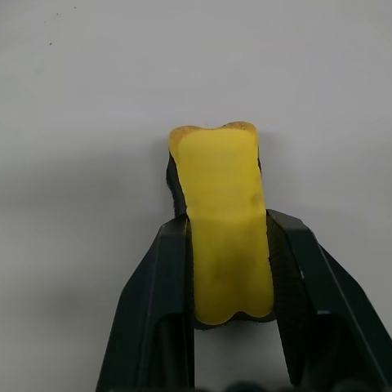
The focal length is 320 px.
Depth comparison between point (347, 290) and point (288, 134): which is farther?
Point (288, 134), by depth.

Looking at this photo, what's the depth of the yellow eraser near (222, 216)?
Roughly 9.2cm.

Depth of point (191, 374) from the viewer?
The camera is 7.0cm from point (191, 374).

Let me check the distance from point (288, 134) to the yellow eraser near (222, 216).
Around 6.3cm.

